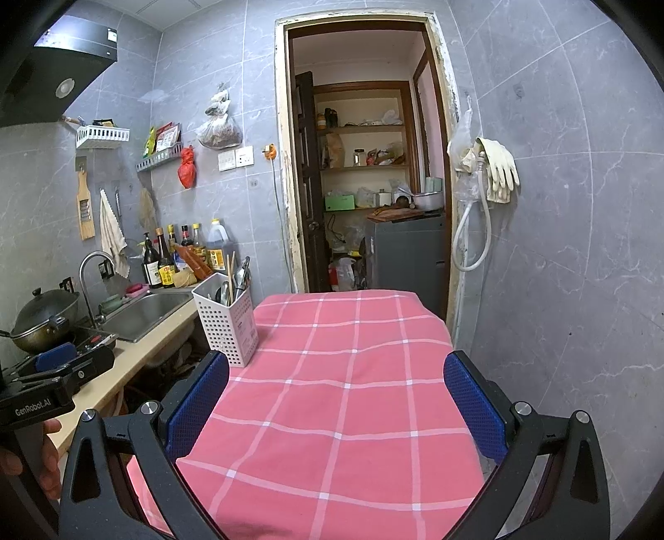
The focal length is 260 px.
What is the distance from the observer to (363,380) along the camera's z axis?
1.327 feet

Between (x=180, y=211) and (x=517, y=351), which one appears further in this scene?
(x=180, y=211)

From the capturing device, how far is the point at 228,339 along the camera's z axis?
1.473 ft

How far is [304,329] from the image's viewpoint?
0.60m

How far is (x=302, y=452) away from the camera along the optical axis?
10.43 inches

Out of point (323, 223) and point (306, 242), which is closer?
point (306, 242)

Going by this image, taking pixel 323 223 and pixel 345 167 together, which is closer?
pixel 323 223

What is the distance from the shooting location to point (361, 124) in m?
1.98

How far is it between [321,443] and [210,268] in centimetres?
100.2

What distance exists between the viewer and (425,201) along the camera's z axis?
4.730ft

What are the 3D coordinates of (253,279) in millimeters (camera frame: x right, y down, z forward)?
(-372, -5, 1146)

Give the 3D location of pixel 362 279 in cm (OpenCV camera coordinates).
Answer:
(23.1, -0.5, 209.0)

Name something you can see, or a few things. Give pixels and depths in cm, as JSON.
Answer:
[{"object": "cloth", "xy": [344, 398], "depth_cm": 36.8}, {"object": "counter", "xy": [124, 366], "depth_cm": 43.1}, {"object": "holder", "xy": [227, 327], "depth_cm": 43.9}]

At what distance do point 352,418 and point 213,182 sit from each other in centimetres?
109.6

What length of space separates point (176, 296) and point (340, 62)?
7.628ft

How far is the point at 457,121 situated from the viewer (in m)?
0.82

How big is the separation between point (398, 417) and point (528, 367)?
0.63 metres

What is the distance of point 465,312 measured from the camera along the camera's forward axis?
3.567ft
